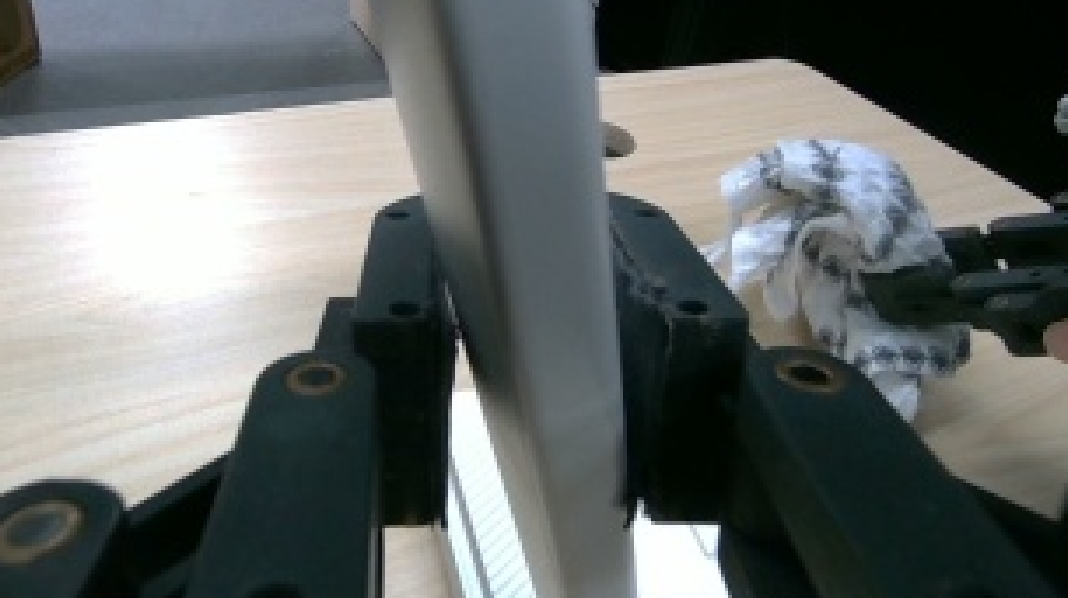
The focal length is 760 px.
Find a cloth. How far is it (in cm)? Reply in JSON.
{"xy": [828, 218], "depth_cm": 31.1}
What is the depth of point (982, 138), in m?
1.145
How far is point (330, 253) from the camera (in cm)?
37.6
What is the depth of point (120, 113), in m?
1.751
